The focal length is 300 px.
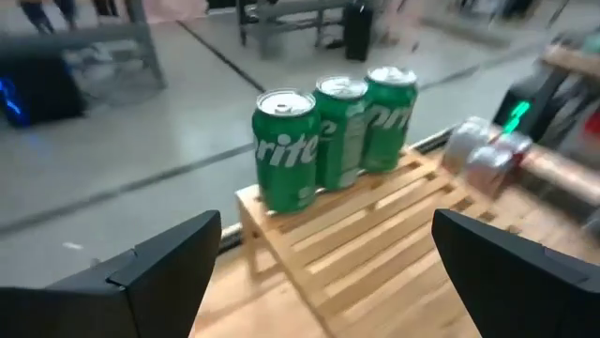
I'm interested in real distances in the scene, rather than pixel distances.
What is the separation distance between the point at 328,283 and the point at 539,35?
19.231 feet

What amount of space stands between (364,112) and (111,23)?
2.92 m

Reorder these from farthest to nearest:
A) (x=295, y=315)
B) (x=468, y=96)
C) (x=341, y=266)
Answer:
(x=468, y=96) > (x=295, y=315) > (x=341, y=266)

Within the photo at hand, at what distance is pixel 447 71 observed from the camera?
3372 mm

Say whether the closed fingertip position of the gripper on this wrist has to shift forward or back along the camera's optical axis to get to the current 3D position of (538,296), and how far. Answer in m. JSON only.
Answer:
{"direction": "back", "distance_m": 0.044}

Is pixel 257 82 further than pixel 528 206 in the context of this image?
Yes

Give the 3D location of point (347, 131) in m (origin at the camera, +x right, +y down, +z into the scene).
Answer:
(0.046, -0.040, 0.311)

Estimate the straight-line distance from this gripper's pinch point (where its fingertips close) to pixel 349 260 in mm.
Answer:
210

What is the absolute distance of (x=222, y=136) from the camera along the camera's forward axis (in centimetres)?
228.8

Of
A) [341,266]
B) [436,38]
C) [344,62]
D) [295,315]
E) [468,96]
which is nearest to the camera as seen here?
[341,266]

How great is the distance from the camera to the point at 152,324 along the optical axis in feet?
0.22

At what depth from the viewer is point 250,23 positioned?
355.9 centimetres

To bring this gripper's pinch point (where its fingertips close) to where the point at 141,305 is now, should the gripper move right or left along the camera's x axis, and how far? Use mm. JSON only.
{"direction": "left", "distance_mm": 44}

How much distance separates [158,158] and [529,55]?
449.6 centimetres

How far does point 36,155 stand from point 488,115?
351.8 cm

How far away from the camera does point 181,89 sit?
2827 millimetres

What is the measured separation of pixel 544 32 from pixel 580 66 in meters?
4.34

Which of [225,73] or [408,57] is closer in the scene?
[225,73]

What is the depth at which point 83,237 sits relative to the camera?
153.2 centimetres

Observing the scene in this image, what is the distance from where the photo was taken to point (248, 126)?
94.91 inches

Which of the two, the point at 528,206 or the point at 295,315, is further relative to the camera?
the point at 528,206

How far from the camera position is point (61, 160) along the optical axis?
6.490 feet

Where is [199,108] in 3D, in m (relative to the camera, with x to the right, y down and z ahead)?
(-0.873, -0.536, 2.576)

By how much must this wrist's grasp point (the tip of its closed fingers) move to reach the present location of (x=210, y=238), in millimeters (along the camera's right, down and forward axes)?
(-39, 2, -14)

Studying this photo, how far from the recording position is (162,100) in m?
2.65

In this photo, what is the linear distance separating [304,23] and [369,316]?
12.687ft

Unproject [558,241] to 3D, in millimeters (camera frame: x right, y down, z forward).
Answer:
(463, 127, 542)
